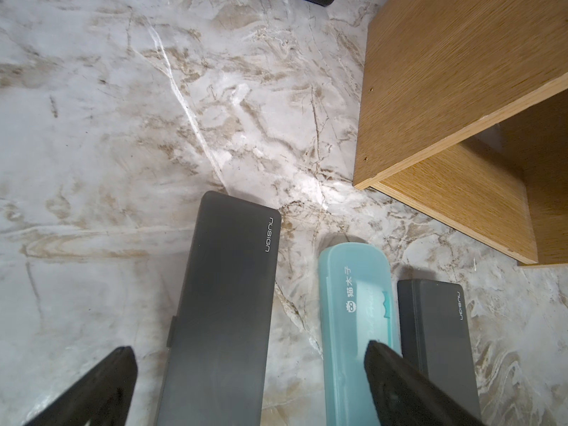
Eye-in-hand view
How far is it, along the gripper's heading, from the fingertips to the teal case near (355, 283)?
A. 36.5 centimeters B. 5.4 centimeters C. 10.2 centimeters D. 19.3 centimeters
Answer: C
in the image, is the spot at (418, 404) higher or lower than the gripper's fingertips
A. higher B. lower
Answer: B
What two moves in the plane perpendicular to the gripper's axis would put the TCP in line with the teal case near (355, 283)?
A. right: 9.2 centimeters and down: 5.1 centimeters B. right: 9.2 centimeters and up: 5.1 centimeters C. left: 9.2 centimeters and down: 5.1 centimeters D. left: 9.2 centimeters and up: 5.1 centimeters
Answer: A
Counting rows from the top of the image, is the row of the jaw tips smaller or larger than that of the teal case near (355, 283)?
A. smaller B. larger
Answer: B
